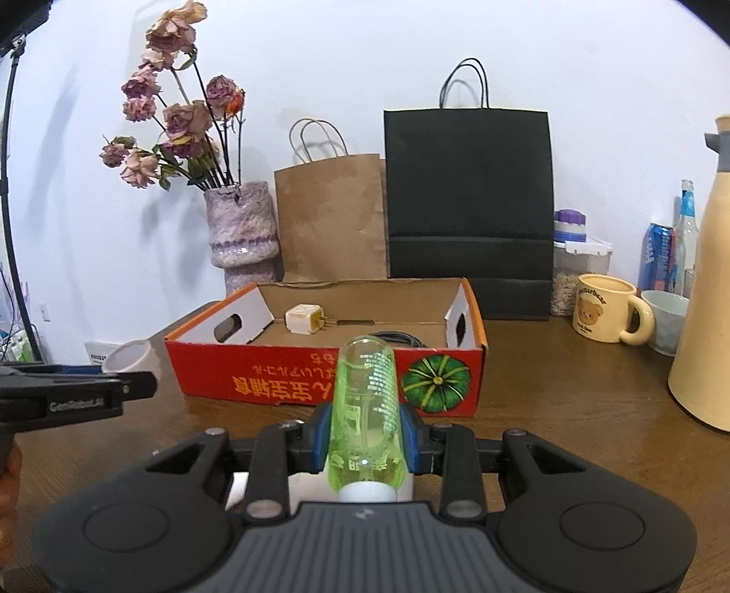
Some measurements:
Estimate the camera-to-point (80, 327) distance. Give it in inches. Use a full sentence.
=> From where the picture was taken, point (80, 327) is about 37.6 inches away.
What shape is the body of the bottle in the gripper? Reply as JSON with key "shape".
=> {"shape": "cylindrical"}
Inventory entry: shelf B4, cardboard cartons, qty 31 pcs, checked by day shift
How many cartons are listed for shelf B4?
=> 31 pcs
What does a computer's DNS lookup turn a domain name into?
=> An IP address
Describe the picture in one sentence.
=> A gripper holds a clear green bottle upside down over a brown table with an open red cardboard box, paper bags, a vase of flowers, and some cups behind it.
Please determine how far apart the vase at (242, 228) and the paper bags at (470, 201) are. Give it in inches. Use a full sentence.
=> Taking depth into account, the vase at (242, 228) and the paper bags at (470, 201) are 14.8 inches apart.
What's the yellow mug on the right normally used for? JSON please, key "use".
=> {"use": "drinking hot or cold beverages"}
